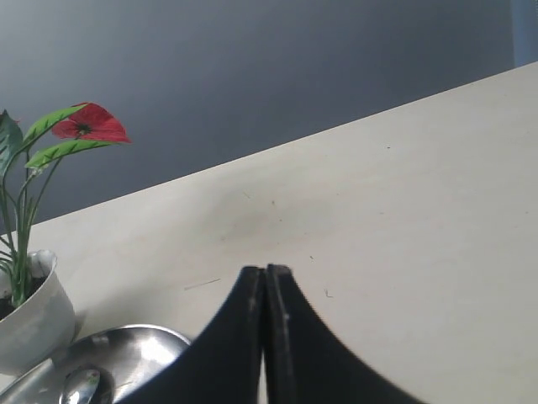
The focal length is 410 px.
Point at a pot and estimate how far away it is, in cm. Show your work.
Position in the image: (39, 327)
Opposite edges: (37, 252), (37, 364)
Size in the image = 364 - 252 = 112 px
True size ≈ 11.7 cm
Distance from the camera = focal length × true size / size in the image = 410 × 11.7 / 112 = 42.8 cm
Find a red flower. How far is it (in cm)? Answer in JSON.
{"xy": [92, 122], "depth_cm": 58.3}
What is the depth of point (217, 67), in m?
0.965
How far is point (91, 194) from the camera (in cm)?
114.7
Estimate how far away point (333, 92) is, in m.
0.988
